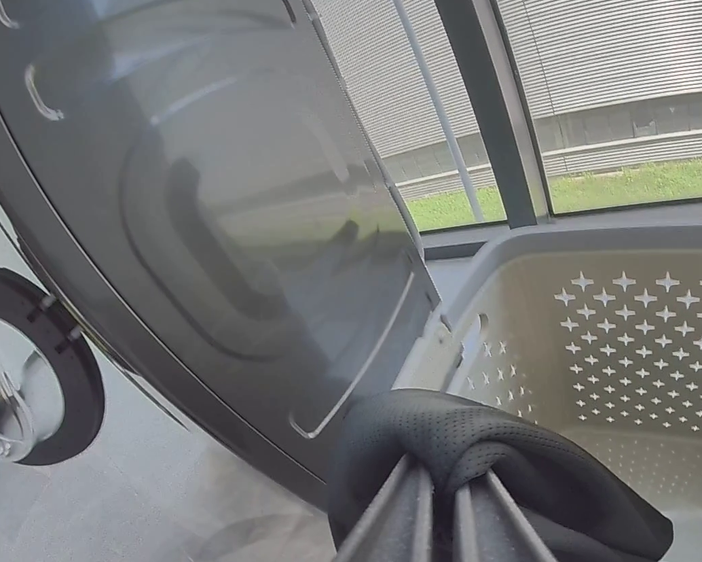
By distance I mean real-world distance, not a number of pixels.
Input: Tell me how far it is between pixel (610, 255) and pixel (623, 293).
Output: About 0.048m apart.
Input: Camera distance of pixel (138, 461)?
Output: The camera is 0.966m from pixel (138, 461).
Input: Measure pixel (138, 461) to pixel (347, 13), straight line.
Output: Roughly 1.352m in a straight line.
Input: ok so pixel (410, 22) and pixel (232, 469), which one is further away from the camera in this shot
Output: Pixel (232, 469).
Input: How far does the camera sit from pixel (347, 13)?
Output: Roughly 0.702m.
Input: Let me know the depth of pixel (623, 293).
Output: Roughly 0.265m from the viewpoint.
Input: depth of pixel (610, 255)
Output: Looks like 0.251m.
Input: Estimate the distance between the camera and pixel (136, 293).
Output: The camera is 0.262m from pixel (136, 293).
